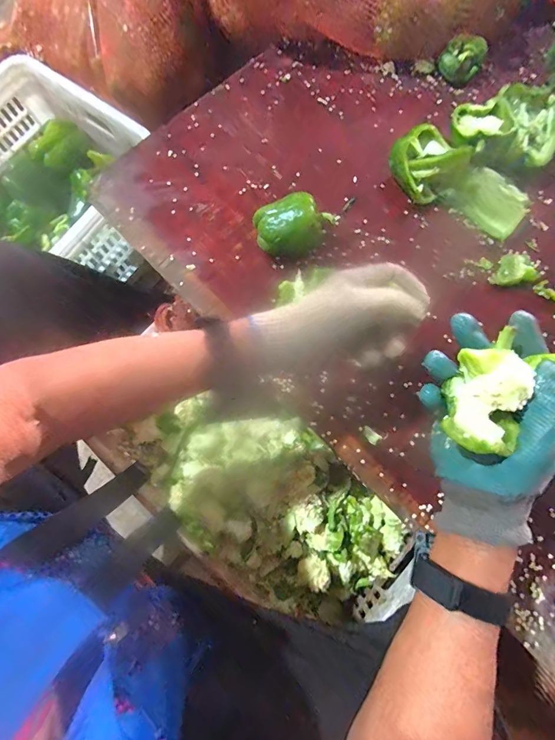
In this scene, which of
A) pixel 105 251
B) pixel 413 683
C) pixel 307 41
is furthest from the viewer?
pixel 105 251

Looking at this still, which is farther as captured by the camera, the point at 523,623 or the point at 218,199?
the point at 218,199

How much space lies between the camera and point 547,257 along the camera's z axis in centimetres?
47.6

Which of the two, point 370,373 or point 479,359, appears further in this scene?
point 370,373

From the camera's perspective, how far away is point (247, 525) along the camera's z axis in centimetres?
50.0

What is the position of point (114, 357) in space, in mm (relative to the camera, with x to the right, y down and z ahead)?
(-128, -10, 285)

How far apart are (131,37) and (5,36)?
39.9 cm

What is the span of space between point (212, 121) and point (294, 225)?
0.797 ft

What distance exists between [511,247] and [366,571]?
0.496 m

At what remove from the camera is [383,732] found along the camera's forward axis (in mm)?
249

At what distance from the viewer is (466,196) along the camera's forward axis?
0.484m

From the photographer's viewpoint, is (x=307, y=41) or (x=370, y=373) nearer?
(x=370, y=373)

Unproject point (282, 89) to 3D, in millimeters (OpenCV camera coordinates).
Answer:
(8, -423, 548)

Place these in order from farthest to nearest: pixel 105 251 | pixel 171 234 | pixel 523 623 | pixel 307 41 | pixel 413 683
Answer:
pixel 105 251
pixel 307 41
pixel 171 234
pixel 523 623
pixel 413 683

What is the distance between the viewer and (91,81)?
739mm

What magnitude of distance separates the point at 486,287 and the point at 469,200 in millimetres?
122

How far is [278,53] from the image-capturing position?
562 millimetres

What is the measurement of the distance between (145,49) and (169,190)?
29.8 cm

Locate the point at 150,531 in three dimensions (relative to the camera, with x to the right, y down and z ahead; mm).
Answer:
(-154, 195, 440)

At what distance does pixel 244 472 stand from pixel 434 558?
269 mm

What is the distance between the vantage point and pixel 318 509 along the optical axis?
515mm

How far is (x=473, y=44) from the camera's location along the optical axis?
52.2cm

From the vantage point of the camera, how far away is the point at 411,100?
0.538 metres
